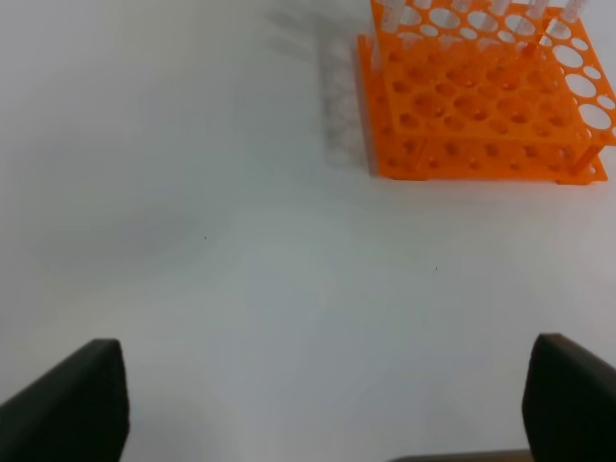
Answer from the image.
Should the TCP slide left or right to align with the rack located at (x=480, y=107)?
With respect to the fingers, the rack located at (x=480, y=107) is located on the right.
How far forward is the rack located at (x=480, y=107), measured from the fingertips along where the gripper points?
Looking down the gripper's axis, the fingertips are behind the rack located at (x=480, y=107) by 14.9 in.
